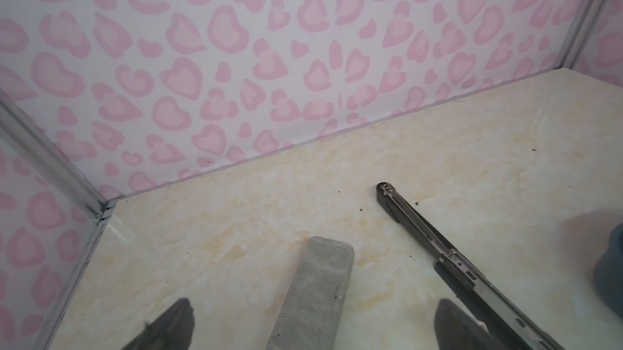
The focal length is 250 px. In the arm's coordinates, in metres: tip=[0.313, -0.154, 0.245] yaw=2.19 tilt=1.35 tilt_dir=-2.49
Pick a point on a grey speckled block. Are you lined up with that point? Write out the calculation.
Grey speckled block: at (323, 268)
Going straight down, the gripper lands: below the image
Gap right in the image ≈ -0.012 m
Gap up in the image ≈ 0.134 m
Image right, in the arm's axes = (cos(yaw), sin(yaw)) = (cos(2.19), sin(2.19)) = (-0.580, 0.814)
Image up, in the arm's axes = (-sin(yaw), cos(yaw)) = (-0.814, -0.580)
Move = gap right · image right + gap up · image up = -0.012 · (-0.580, 0.814) + 0.134 · (-0.814, -0.580) = (-0.102, -0.087) m
New position = tip + move = (0.313, -0.154) + (-0.102, -0.087) = (0.211, -0.241) m
Length of the move = √((-0.102)² + (-0.087)²) = 0.134 m
Lined up (within 0.02 m)? 0.134 ≥ 0.02, so no
